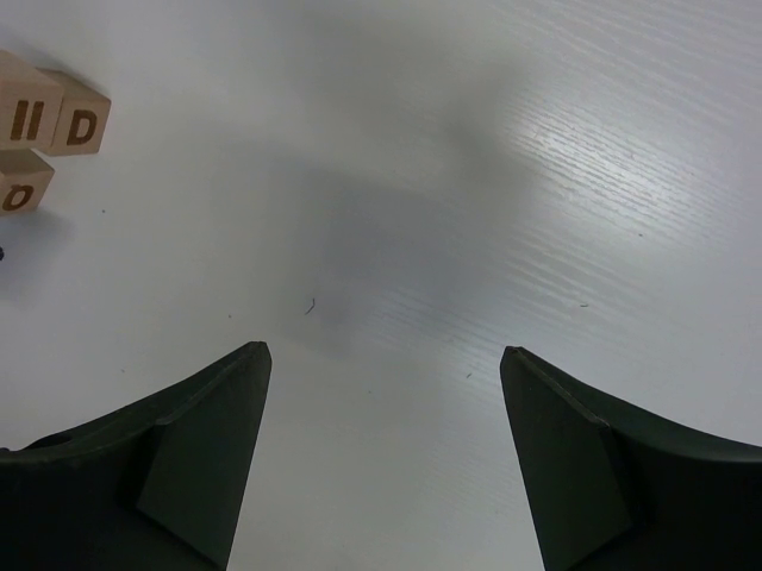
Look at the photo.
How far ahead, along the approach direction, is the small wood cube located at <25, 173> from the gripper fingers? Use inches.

Around 5 inches to go.

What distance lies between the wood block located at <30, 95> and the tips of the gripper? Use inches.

The fingertips are 7 inches from the wood block located at <30, 95>.

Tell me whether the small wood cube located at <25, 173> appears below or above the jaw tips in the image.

The small wood cube located at <25, 173> appears above the jaw tips in the image.

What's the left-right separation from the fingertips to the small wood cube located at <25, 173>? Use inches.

Roughly 7 inches to the left for the small wood cube located at <25, 173>.

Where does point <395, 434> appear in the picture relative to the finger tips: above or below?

Point <395, 434> appears below the finger tips in the picture.

